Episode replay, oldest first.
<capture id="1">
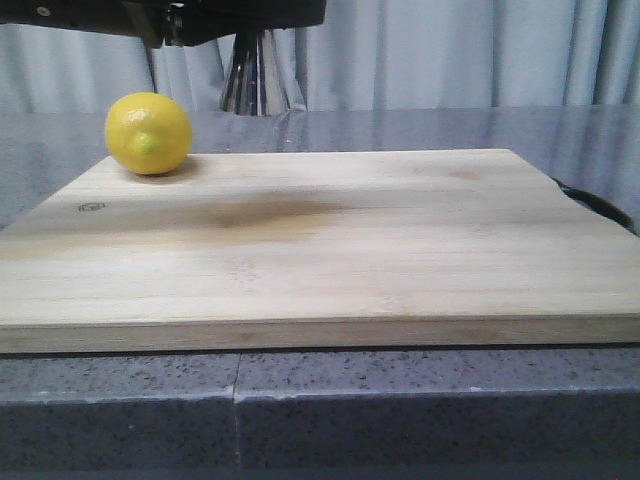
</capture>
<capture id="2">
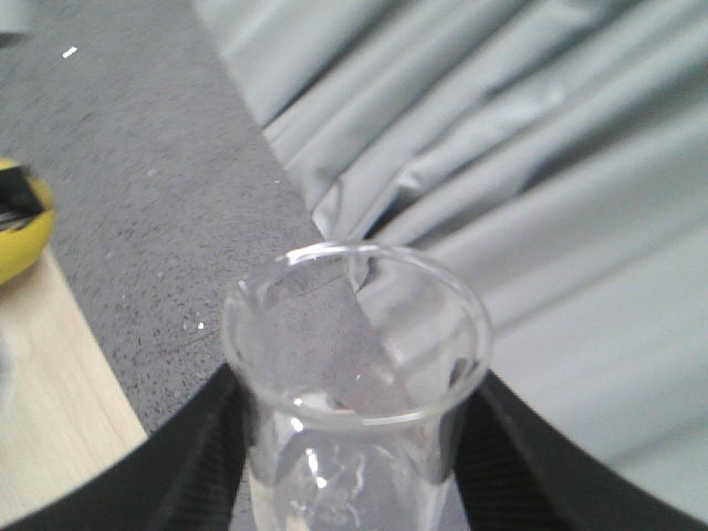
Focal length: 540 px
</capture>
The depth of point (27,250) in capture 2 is 11.3 inches.
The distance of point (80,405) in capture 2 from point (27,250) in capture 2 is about 3.7 inches.
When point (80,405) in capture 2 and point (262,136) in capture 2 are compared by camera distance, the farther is point (262,136) in capture 2.
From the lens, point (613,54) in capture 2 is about 18.0 inches away.
